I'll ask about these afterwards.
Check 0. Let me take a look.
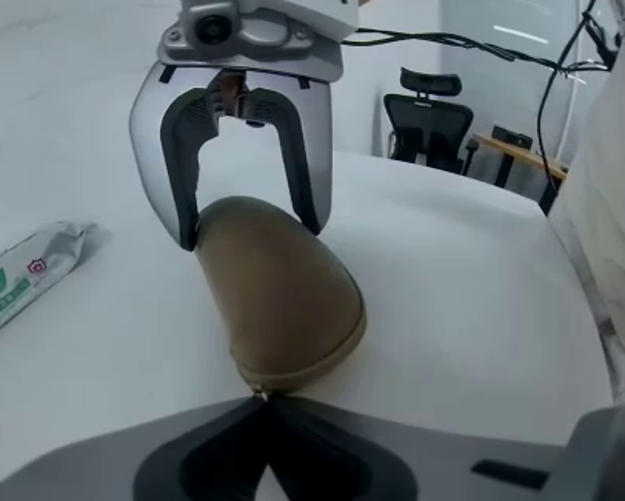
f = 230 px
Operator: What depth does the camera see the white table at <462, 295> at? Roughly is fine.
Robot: 16 cm
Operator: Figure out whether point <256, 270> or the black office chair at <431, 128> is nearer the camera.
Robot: Point <256, 270>
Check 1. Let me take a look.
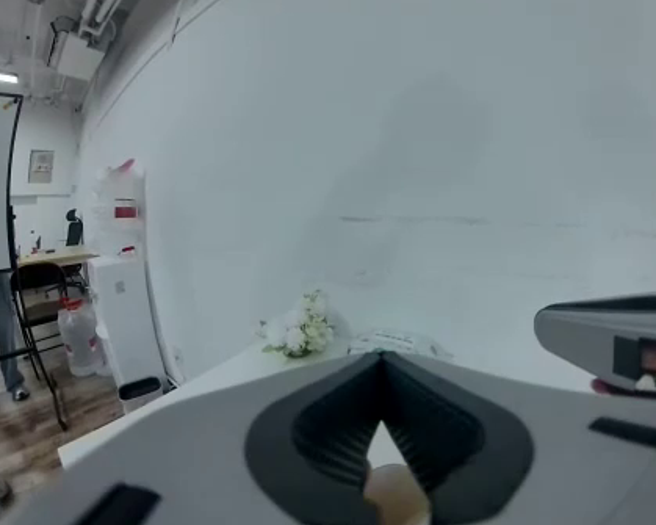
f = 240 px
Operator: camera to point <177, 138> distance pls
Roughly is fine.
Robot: 96 cm
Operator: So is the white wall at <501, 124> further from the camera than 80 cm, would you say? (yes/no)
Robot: No
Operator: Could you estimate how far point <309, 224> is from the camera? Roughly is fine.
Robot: 62 cm
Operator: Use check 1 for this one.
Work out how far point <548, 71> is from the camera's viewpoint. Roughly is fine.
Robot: 26 cm
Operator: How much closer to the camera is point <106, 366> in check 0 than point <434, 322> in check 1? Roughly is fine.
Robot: 39 cm
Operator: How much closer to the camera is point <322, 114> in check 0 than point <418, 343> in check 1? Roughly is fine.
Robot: 35 cm
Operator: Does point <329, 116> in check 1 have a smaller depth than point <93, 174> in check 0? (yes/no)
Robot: No
